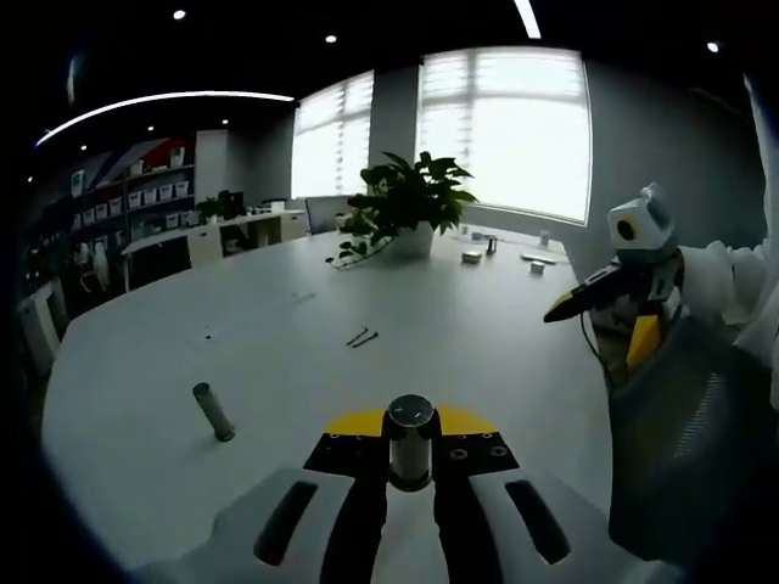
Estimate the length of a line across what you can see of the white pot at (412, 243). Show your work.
True size ≈ 12.1 cm
Edge pixels: (394, 240), (431, 240)
Apparent size = 431 - 394 = 37 px
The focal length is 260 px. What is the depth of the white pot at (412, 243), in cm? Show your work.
Depth = focal length * true size / apparent size = 260 * 12.1 / 37 = 85.0 cm
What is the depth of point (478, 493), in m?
0.049
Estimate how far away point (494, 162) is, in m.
2.055
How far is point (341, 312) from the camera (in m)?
0.467
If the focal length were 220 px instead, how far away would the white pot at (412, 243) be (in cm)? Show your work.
Depth = focal length * true size / apparent size = 220 * 12.1 / 37 = 71.9 cm
